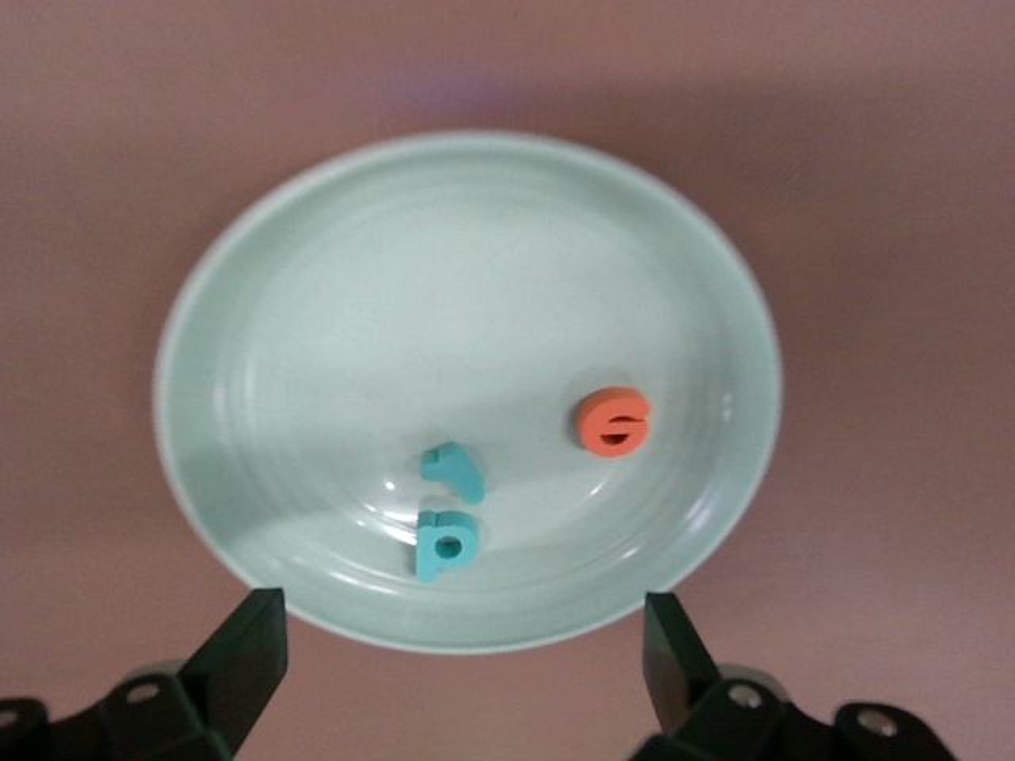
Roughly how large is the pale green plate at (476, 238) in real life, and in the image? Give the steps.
Real size: about 19.2 cm
Opposite edges: (154, 393), (781, 393)
Apparent size = 781 - 154 = 627 px
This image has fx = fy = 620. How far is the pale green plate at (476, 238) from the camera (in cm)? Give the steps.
Depth = focal length * real size / apparent size = 620 * 19.2 / 627 = 19.0 cm
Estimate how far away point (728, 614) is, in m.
0.290
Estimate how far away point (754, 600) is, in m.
0.286
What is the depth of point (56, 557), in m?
0.245
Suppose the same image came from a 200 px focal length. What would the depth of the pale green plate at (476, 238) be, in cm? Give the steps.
Depth = focal length * real size / apparent size = 200 * 19.2 / 627 = 6.1 cm
